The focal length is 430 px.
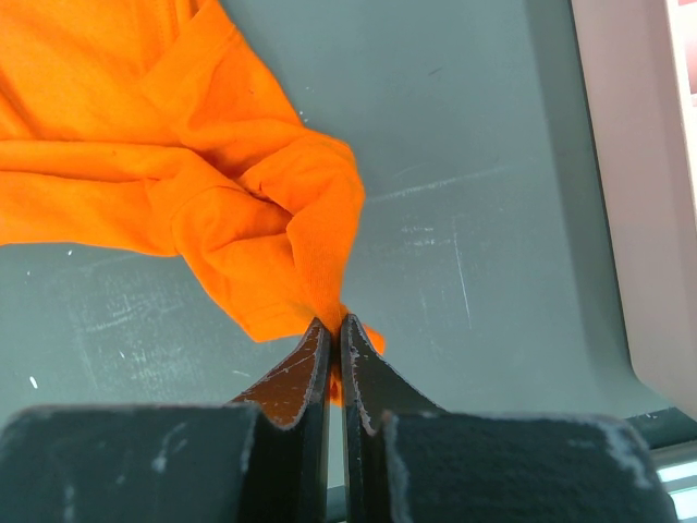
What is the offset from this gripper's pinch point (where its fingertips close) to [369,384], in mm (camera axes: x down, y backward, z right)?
(4, 62, 8)

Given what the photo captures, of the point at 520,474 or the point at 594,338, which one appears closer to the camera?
the point at 520,474

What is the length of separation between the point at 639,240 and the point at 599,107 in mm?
80

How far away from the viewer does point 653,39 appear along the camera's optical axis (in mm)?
188

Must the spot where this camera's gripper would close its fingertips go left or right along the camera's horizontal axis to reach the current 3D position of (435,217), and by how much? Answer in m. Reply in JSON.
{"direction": "right", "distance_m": 0.058}

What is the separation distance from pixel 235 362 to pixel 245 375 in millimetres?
11

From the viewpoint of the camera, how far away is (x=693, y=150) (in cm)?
18.0

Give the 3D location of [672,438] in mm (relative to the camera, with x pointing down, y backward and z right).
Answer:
(117, -284, 218)

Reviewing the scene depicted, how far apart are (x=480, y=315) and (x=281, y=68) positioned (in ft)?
0.646

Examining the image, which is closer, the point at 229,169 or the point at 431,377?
the point at 229,169

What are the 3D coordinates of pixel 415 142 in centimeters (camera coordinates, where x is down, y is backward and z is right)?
(-7.5, -26.1, 4.1)

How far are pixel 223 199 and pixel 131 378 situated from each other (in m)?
0.147

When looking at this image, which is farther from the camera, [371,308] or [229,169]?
[371,308]

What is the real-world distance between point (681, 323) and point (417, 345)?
0.140m

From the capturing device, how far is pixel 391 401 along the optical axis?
0.077 metres

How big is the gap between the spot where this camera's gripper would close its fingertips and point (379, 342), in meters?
0.129

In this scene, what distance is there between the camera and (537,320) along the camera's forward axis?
27.5 cm

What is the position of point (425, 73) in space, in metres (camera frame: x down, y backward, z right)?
(-0.116, -0.256, 0.046)

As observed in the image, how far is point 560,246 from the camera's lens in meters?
0.269

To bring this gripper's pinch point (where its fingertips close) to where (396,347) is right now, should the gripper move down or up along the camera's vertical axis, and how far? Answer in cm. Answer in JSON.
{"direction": "down", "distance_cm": 3.3}

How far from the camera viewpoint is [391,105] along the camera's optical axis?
25.9cm

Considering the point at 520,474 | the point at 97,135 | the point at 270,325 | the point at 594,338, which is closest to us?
the point at 520,474

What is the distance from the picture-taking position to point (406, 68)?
0.256 meters

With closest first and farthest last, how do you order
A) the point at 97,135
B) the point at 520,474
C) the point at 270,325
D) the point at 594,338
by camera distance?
the point at 520,474 < the point at 270,325 < the point at 97,135 < the point at 594,338

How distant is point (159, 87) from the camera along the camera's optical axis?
0.753 ft

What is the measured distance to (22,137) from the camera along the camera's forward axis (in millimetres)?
248

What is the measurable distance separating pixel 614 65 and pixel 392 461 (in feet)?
0.852
